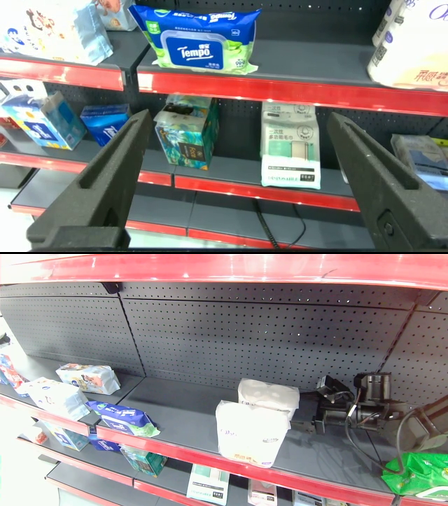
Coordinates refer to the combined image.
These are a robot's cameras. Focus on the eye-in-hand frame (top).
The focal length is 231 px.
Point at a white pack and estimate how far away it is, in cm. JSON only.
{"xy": [290, 143], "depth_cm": 67.5}
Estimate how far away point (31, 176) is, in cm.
109.4
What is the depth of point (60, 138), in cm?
70.3
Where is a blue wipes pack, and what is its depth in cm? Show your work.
Position in the image: (199, 38)
Opposite edges: (146, 38), (254, 42)
Apparent size = sqrt((254 - 146)**2 + (42 - 38)**2) = 108 px
True size ~ 17.8 cm
Depth = focal length * true size / apparent size = 231 * 17.8 / 108 = 38.1 cm
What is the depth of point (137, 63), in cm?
43.8
